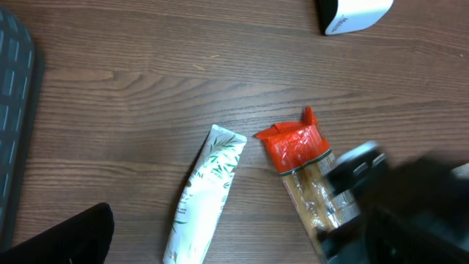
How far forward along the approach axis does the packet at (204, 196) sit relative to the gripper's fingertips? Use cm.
15.7 cm.

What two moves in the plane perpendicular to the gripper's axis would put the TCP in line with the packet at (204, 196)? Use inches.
Left 1.5 in, down 5.0 in.

